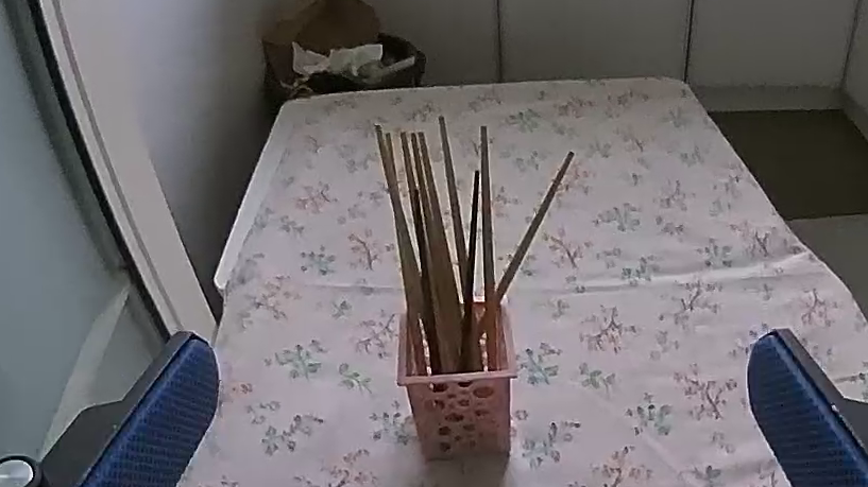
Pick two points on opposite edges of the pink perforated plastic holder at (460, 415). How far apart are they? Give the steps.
Physical span: about 7.0 cm
Edges: (404, 388), (510, 382)
Span in pixels = sqrt((510 - 404)^2 + (388 - 382)^2) = 106 px
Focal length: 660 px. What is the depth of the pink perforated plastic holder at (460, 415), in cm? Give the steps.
Distance = focal length * physical span / span in pixels = 660 * 7.0 / 106 = 43.6 cm
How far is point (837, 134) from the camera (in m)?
1.357
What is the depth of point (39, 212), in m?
0.349
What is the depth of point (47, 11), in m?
0.333
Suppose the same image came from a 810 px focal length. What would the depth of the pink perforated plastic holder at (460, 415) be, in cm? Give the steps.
Distance = focal length * physical span / span in pixels = 810 * 7.0 / 106 = 53.5 cm
